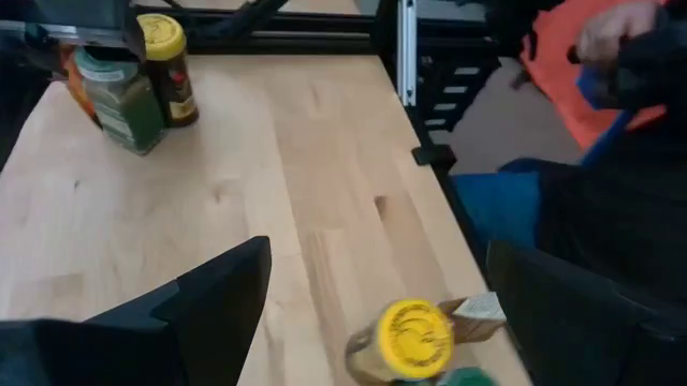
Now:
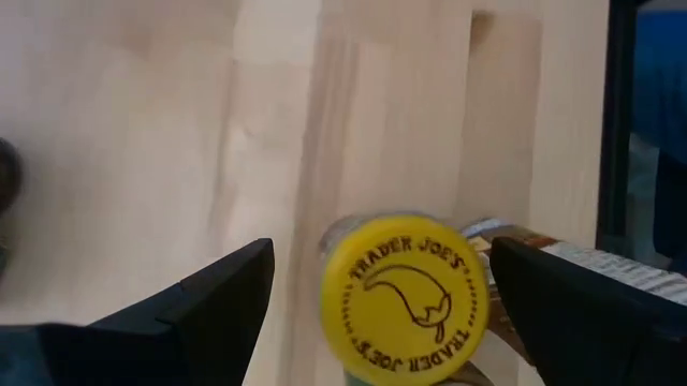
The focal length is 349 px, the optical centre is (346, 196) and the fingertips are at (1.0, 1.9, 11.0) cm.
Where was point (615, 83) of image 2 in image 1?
[458, 211]
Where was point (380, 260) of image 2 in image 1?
[399, 320]
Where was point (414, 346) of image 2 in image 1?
[428, 352]
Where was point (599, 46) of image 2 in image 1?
[442, 197]
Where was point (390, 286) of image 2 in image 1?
[408, 330]
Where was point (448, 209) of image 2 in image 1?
[405, 295]
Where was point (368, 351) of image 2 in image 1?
[414, 360]
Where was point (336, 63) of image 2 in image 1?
[314, 246]
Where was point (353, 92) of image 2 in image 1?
[330, 258]
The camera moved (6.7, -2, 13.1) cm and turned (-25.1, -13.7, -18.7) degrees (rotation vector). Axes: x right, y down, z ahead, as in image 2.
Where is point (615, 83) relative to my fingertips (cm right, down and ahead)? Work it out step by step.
Same point in image 1: (458, 211)
Lens distortion: small, but the point shifts too little to triangulate reliably
Depth by eye: about 22.2 cm
Right of the camera: about 17.4 cm
Down from the camera: about -7.3 cm
Offset = (right, down, depth) - fingertips = (17.4, -7.3, 22.2) - (1.0, 1.9, 11.0) = (16.4, -9.2, 11.2) cm
Would the fingertips close on that exact spot? no
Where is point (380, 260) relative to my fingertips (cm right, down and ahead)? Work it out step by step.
Same point in image 1: (399, 320)
Lens distortion: small
With the camera's turn undone = (399, 320) rotated by (25.1, 13.7, 18.7) degrees = (464, 190)
Disparity in x = 464 - 380 = 84 px
Pixels from centre = 464 - 346 = 118 px
Depth = (focal length * move right - pixels from centre * move ahead) / disparity = (349 * 6.7 - 118 * 13.1) / 84 = (2338.3 - 1545.8) / 84 = 792.5 / 84 = 9.4 cm
Right of the camera = (x - centre x) * depth / focal length = (380 - 346) * 9.4 / 349 = 0.9 cm
Down from the camera = (y - centre y) * depth / focal length = (260 - 196) * 9.4 / 349 = 1.7 cm
Offset = (right, down, depth) - fingertips = (0.9, 1.7, 9.4) - (1.0, 1.9, 11.0) = (-0.1, -0.2, -1.6) cm
Would the fingertips close on that exact spot? yes
